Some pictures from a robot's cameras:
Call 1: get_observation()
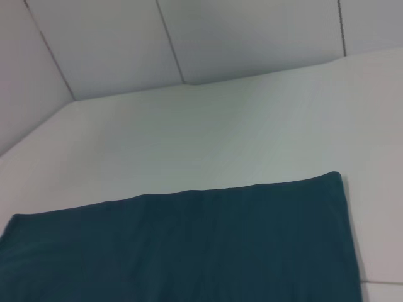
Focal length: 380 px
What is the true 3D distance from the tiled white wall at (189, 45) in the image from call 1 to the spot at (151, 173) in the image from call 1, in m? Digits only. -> 0.401
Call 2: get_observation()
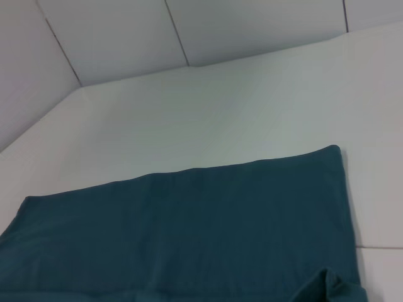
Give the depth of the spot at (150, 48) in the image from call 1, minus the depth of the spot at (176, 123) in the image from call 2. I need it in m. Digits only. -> 0.216
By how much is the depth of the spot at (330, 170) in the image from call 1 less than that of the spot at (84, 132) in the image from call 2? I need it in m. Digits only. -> 0.360
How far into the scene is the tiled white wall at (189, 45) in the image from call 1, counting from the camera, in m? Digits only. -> 0.919
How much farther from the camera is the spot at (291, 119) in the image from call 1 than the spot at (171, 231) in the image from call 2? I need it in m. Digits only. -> 0.182
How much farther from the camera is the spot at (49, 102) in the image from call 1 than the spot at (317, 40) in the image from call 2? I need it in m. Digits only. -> 0.258
